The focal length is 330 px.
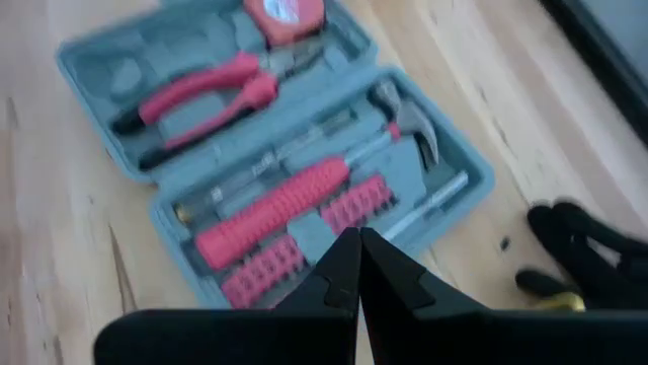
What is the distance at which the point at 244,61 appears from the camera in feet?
0.801

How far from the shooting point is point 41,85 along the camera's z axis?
9.20 inches

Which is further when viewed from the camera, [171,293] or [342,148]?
[342,148]

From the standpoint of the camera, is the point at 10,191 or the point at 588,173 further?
the point at 588,173

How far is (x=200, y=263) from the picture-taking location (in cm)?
19.5

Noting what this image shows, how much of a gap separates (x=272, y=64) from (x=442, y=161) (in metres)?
0.150

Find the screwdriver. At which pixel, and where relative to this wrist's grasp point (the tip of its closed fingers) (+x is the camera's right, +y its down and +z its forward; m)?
(273,212), offset (-0.042, -0.002, 0.090)

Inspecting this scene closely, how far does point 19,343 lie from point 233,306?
117mm

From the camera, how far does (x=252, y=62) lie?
0.244 m

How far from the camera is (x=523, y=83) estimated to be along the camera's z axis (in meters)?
0.296

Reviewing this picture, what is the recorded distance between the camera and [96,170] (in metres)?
0.217

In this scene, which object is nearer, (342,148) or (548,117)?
(342,148)

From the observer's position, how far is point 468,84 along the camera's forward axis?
287 mm

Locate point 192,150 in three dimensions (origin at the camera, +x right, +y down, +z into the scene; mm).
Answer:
(-86, -22, 213)

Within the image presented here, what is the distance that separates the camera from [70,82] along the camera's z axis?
220 mm

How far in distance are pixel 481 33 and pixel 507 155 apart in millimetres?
129

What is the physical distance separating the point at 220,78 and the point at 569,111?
0.987ft

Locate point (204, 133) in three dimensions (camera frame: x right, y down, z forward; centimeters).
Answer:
(-8.2, -3.5, 22.1)
